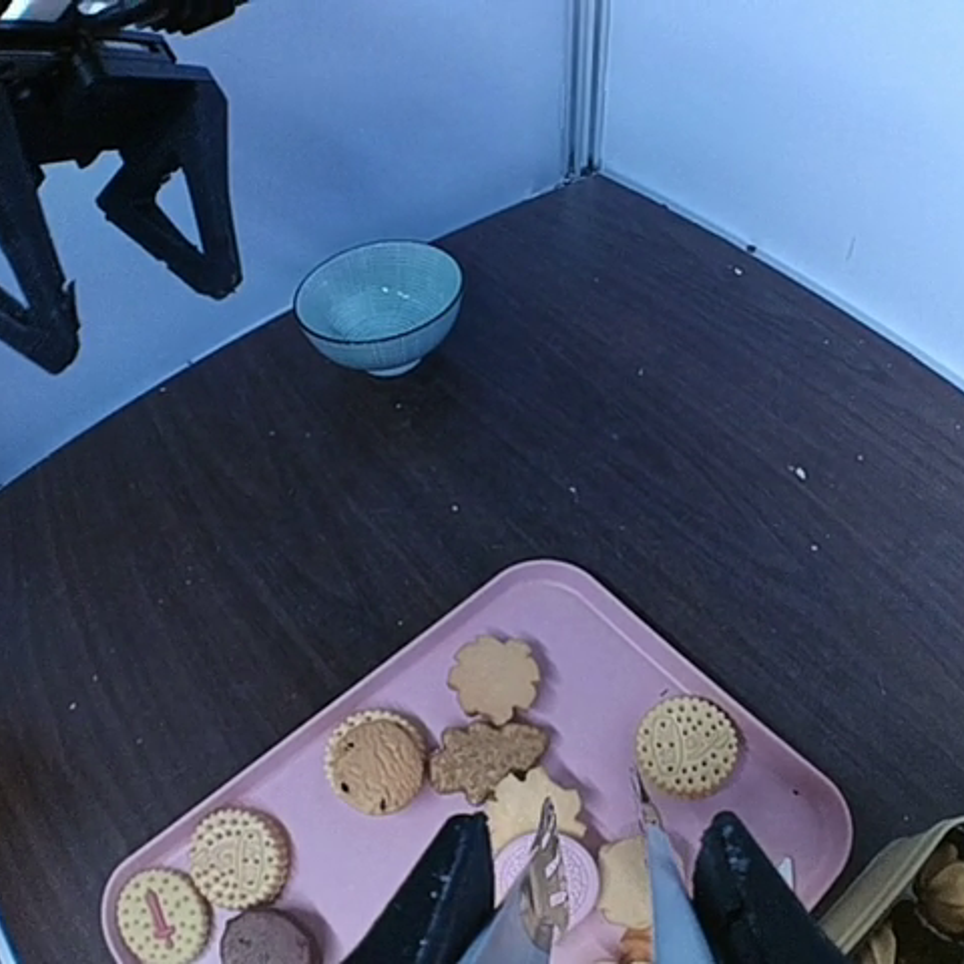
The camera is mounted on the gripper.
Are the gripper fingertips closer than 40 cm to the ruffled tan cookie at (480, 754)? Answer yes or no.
Yes.
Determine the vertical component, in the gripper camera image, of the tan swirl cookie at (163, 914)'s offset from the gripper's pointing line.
You need 18.4 cm down.
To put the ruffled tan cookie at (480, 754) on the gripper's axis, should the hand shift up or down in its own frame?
Move down.
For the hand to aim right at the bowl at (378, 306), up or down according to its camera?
Looks like up.
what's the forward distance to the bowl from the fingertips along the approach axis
39.7 cm forward.
